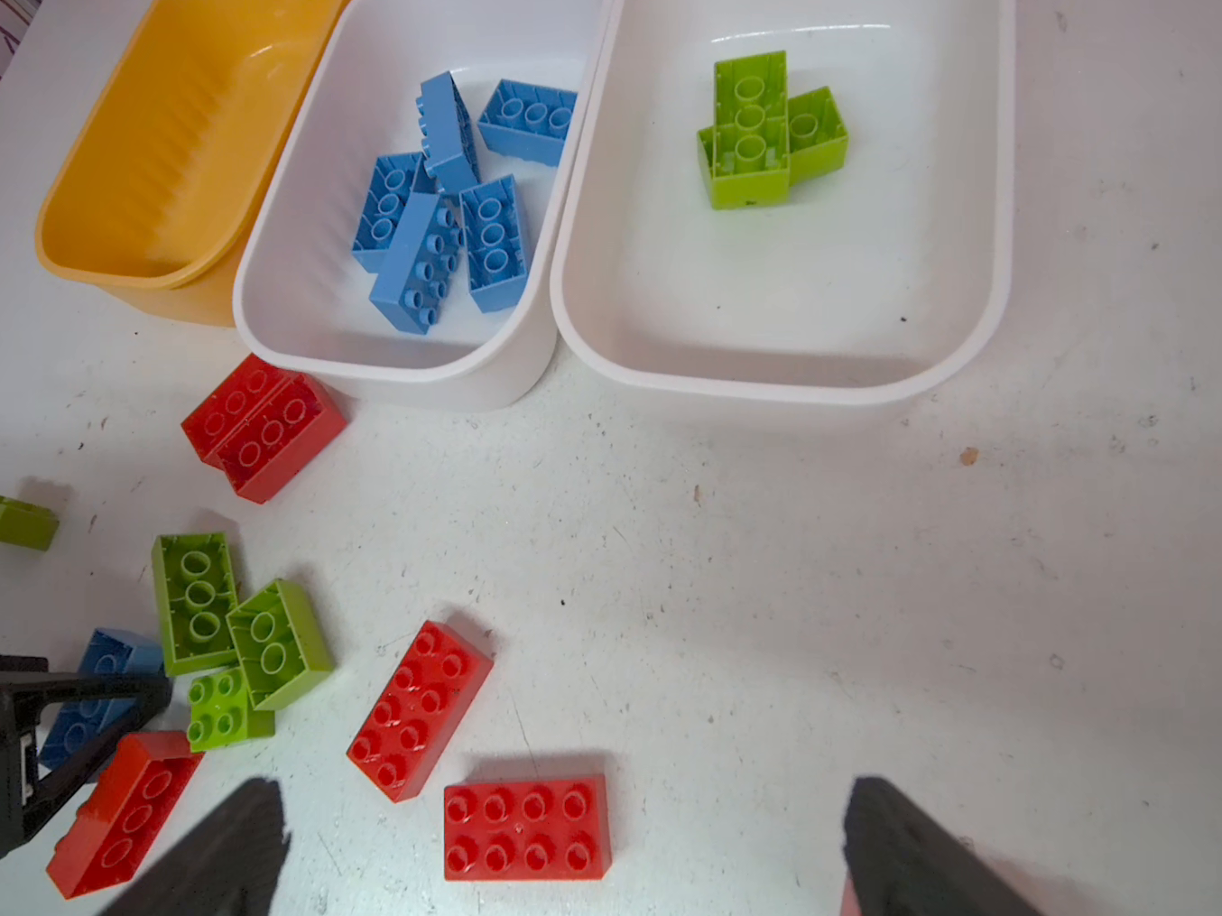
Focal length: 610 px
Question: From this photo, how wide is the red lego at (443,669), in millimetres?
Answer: Roughly 35 millimetres.

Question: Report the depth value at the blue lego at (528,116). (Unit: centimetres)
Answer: 34.0 centimetres from the camera.

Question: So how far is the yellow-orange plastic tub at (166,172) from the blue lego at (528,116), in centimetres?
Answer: It comes to 27.2 centimetres.

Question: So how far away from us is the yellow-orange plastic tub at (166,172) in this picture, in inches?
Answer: Its depth is about 16.8 inches.

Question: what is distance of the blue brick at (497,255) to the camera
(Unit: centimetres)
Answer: I'd say 31.7 centimetres.

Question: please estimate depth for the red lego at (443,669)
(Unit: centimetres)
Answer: I'd say 26.0 centimetres.

